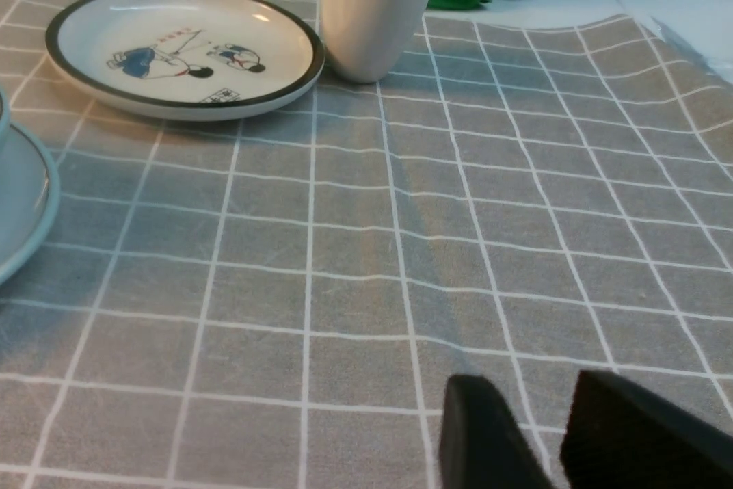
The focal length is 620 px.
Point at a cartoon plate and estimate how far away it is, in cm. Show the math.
Pixel: (190, 60)
Edge pixels: (52, 60), (324, 60)
Size in pixels = 324 - 52 = 272 px
Actual size ≈ 18.0 cm
Depth = focal length * actual size / size in pixels = 620 * 18.0 / 272 = 41.0 cm
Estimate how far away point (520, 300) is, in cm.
32.1
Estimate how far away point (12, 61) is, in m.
0.43
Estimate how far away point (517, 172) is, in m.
0.41
